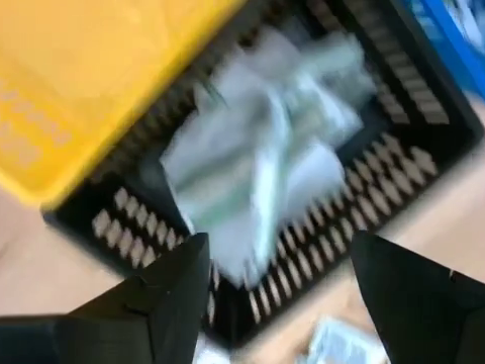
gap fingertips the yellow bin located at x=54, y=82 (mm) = 130
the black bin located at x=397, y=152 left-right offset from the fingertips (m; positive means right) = 0.065
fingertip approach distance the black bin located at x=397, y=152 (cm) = 6.3
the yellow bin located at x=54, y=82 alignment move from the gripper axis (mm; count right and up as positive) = -102, 49
